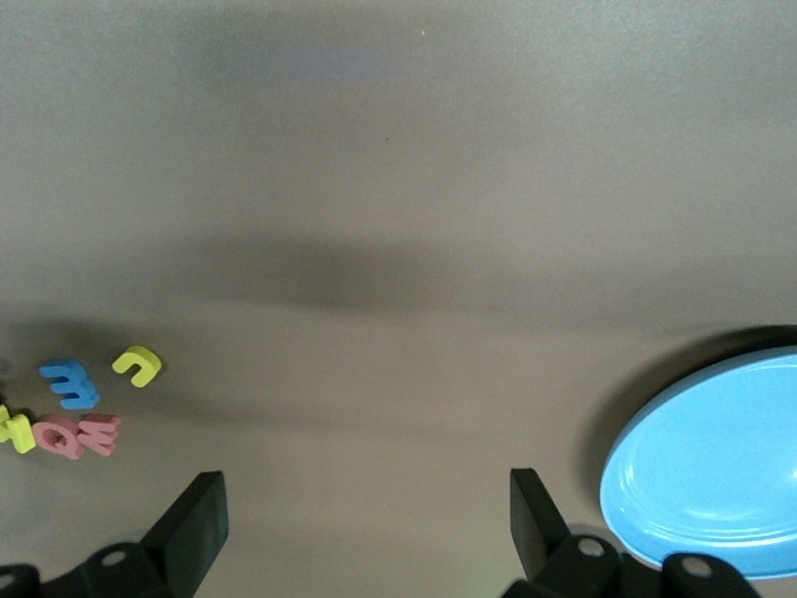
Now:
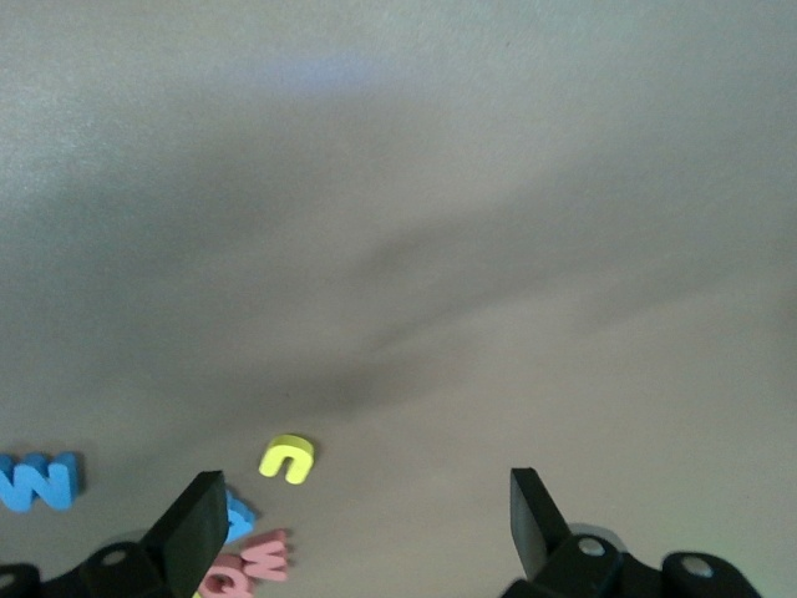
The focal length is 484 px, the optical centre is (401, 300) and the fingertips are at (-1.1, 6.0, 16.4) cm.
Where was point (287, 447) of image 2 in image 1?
[139, 357]
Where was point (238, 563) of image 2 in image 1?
[74, 429]
